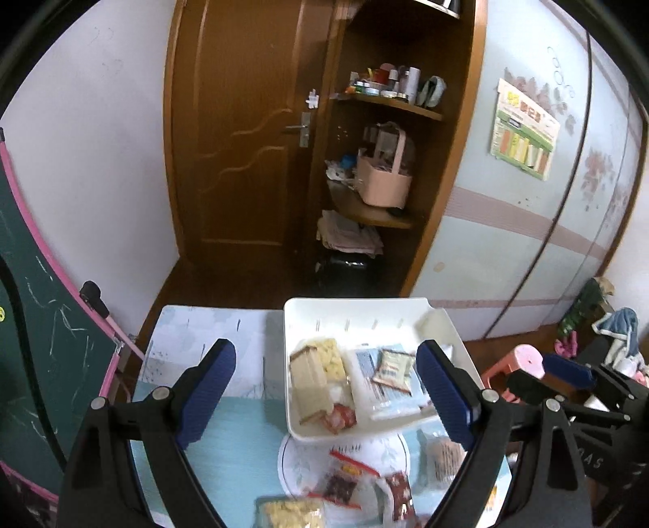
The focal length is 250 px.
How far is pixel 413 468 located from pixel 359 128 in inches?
52.83

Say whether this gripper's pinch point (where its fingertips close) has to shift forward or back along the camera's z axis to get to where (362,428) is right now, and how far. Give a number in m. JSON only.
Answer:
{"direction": "forward", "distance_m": 0.201}

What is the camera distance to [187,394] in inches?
2.69

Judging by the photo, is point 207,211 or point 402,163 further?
point 207,211

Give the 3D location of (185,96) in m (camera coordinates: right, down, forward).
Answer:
(-0.723, -0.942, 0.913)

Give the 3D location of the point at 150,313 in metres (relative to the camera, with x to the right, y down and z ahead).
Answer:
(-0.953, 0.213, 1.129)

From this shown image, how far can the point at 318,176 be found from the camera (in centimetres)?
127.3

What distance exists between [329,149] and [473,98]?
2.664 ft

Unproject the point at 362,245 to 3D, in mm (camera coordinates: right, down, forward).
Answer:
(182, -140, 1152)

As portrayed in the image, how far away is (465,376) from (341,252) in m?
1.117

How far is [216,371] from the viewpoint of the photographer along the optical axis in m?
0.089

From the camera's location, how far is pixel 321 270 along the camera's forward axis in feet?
4.249

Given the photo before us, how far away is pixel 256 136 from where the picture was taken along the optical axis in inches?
44.33

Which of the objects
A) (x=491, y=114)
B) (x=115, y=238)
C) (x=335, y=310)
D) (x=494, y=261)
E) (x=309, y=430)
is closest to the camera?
(x=309, y=430)

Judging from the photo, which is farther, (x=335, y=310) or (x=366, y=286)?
(x=366, y=286)

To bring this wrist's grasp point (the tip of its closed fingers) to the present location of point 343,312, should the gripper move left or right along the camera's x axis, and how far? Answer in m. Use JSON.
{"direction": "right", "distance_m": 0.039}

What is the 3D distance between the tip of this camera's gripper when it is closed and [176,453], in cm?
9.5

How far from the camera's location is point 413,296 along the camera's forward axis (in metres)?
1.035

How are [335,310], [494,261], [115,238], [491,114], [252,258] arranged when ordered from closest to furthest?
1. [335,310]
2. [491,114]
3. [115,238]
4. [494,261]
5. [252,258]

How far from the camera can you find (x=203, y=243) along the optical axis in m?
1.497

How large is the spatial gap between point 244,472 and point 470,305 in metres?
1.234

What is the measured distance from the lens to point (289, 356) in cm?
42.5

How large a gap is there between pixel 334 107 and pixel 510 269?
1.196 metres

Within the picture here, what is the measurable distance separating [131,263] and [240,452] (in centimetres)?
108.2

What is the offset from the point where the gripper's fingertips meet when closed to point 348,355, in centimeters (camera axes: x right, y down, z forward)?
(4.5, 10.7, 29.2)

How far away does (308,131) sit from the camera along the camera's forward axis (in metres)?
1.129

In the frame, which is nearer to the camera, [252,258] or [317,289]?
[317,289]
